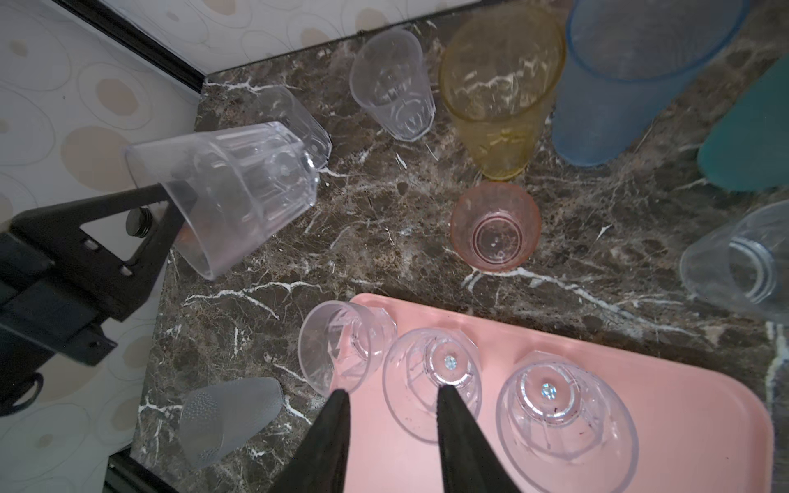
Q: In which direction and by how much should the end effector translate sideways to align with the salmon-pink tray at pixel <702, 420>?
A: right: 0.252 m
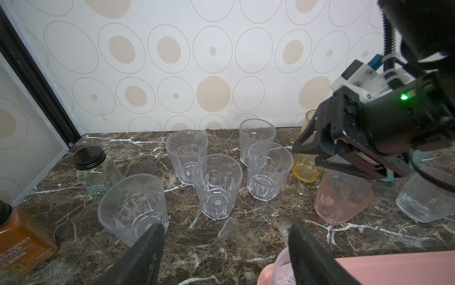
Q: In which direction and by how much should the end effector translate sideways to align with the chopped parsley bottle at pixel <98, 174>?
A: left: 0.212 m
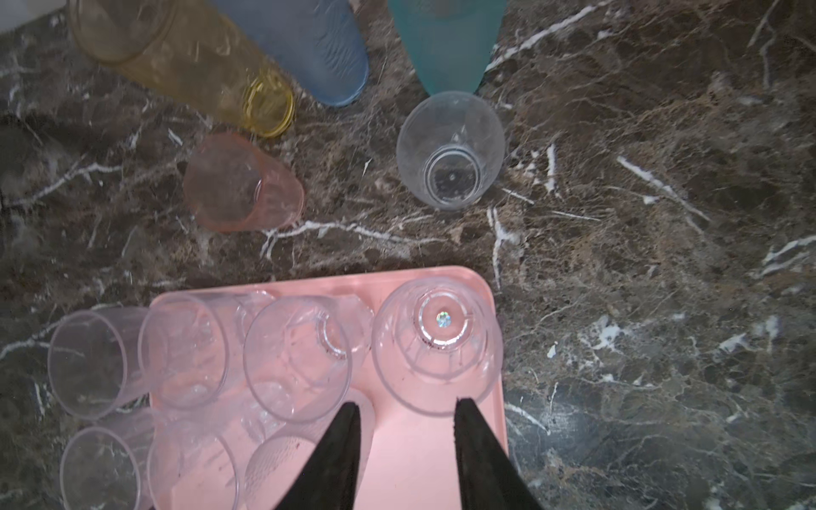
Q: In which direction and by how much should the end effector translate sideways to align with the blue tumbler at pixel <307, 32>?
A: left: 0.065 m
